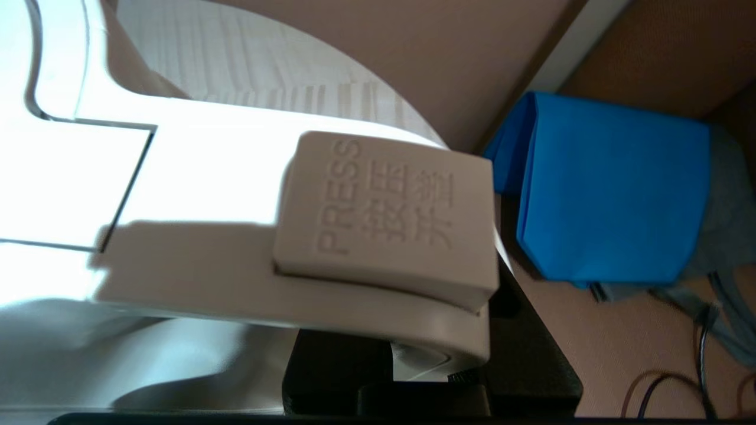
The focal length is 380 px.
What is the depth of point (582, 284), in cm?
55.1
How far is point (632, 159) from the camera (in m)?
0.51
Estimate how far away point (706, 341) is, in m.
0.53
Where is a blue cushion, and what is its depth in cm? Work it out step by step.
Pixel: (602, 163)
Edge pixels: (580, 281), (607, 103)
Size in pixels = sqrt((607 - 580)**2 + (281 - 103)**2) = 180 px
Physical size ~ 24.3 cm
Distance from the camera = focal length * physical size / size in pixels = 380 * 24.3 / 180 = 51.3 cm
